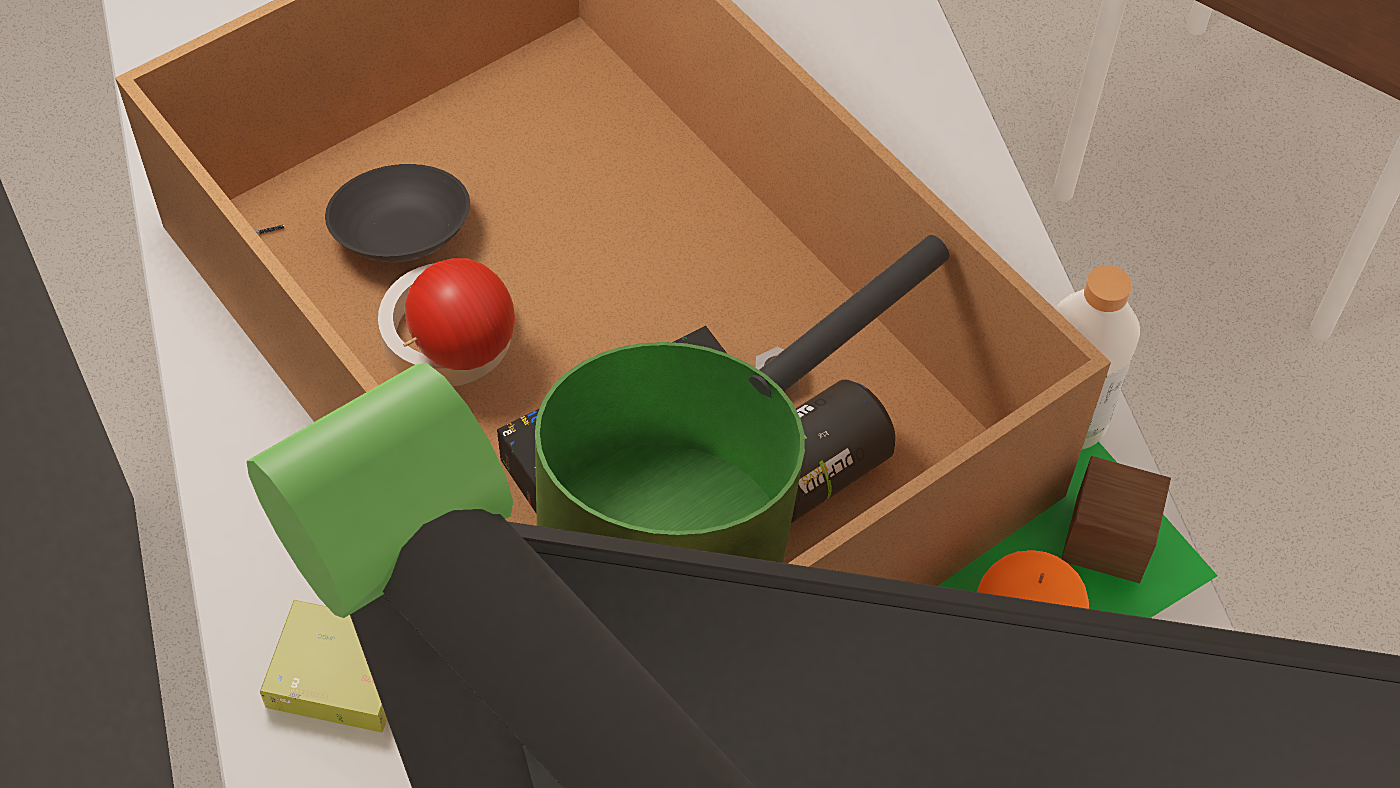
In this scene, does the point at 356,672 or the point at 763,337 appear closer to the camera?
the point at 356,672

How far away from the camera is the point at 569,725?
0.707 metres

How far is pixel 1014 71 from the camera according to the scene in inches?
110.33

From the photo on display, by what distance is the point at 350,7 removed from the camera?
1.506 metres

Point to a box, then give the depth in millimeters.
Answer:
[322, 671], 1324 millimeters

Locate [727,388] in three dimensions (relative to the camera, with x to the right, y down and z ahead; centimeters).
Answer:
(1.8, -0.4, 132.9)

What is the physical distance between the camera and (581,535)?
842 millimetres

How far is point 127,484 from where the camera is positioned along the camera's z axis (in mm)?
2358

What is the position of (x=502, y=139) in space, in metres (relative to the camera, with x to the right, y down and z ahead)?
(-0.159, -0.205, 1.613)

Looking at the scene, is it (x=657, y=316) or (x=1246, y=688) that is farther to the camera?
(x=657, y=316)

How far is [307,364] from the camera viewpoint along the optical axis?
137.9cm

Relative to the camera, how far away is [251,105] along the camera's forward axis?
1.513 metres

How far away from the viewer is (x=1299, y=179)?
2.704 m

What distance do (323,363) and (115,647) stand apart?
77.2 cm

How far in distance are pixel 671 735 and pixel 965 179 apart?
96.3 centimetres

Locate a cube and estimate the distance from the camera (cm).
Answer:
(1116, 519), 136.6 cm

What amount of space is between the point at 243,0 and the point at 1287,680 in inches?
45.71

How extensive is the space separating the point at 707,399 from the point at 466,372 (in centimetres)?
21.8

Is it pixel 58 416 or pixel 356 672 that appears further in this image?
pixel 58 416
